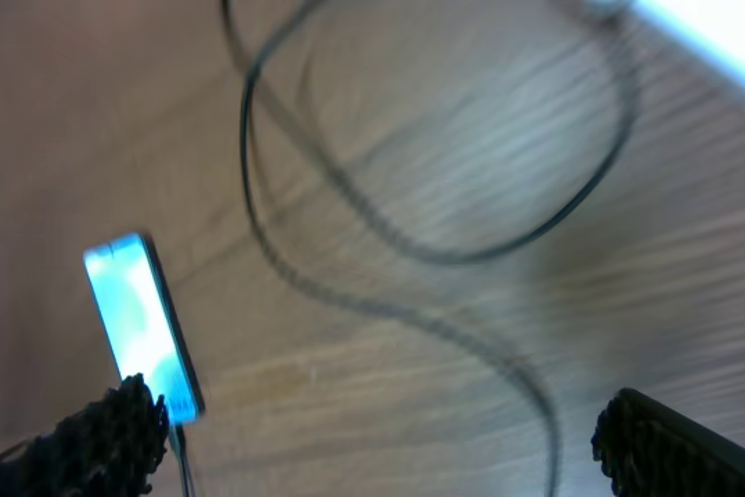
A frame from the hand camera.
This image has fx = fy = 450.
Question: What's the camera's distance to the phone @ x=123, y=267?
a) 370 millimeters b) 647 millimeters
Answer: a

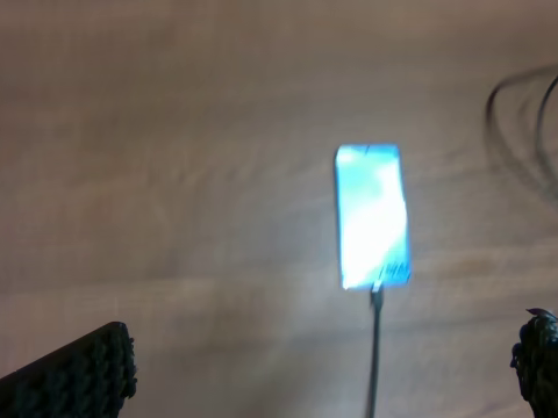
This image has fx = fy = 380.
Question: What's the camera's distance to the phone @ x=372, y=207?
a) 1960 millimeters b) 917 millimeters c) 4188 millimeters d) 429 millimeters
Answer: d

